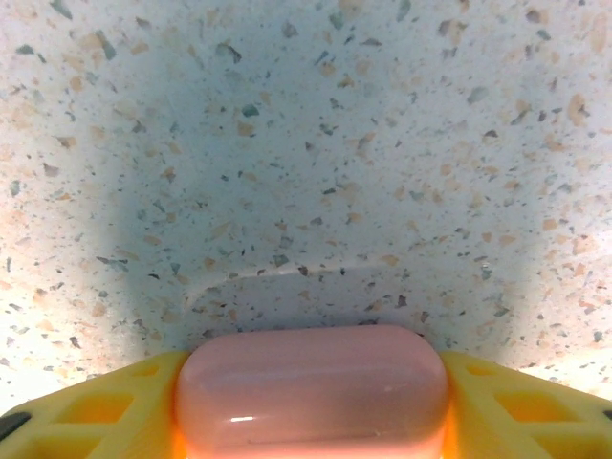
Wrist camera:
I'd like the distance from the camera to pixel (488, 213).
3.1 inches

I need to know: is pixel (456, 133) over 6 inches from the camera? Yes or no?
No

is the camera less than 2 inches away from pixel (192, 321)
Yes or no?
No

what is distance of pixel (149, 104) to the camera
2.8 inches

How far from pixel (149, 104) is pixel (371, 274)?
2.3 inches

